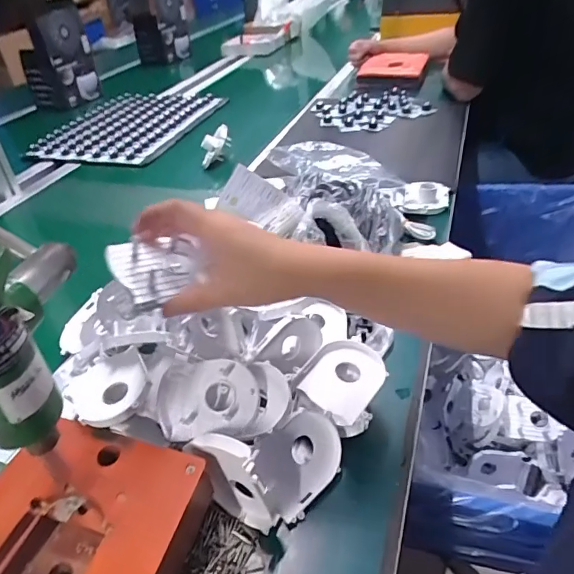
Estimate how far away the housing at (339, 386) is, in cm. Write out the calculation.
Endpoints: (364, 344), (318, 410)
True size ≈ 7.6 cm
Apparent size = √((364 − 318)² + (410 − 344)²) = 80 px
Focal length ≈ 460 px
Distance = focal length × true size / apparent size = 460 × 7.6 / 80 = 43.7 cm
